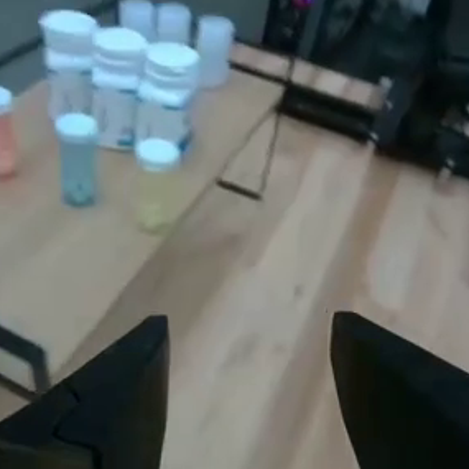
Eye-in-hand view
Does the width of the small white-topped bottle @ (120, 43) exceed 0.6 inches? yes
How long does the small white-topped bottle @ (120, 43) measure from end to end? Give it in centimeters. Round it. 9 centimeters
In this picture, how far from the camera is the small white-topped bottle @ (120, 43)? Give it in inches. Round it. 15 inches
